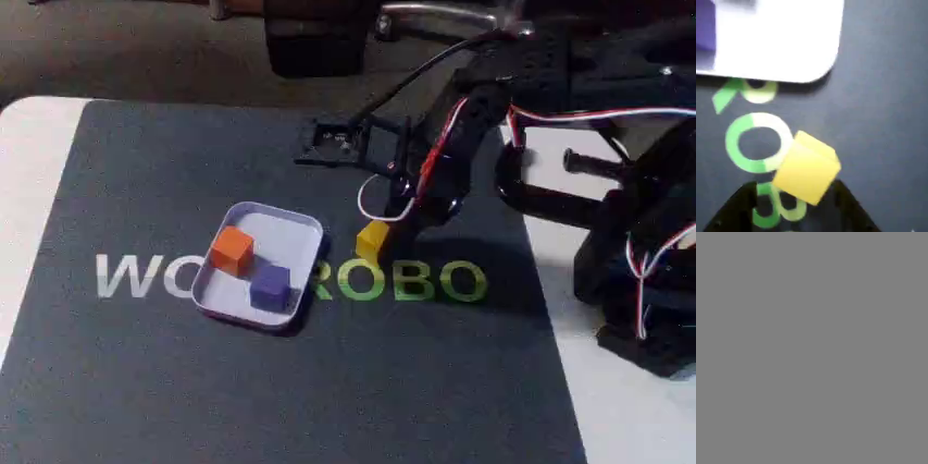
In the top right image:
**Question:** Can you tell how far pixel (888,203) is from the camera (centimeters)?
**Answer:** 11.9 cm.

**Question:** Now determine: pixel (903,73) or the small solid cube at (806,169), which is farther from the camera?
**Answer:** Pixel (903,73).

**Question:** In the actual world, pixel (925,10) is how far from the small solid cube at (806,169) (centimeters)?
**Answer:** 11.4 cm.

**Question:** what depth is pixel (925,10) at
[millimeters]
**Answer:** 100 mm.

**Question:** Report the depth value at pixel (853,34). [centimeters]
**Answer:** 9.8 cm.

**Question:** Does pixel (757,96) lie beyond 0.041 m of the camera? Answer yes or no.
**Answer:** Yes.

